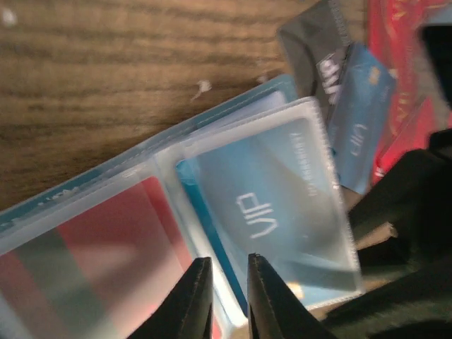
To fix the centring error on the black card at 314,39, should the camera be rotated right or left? Right.
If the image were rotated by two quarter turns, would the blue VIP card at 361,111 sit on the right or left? Left.
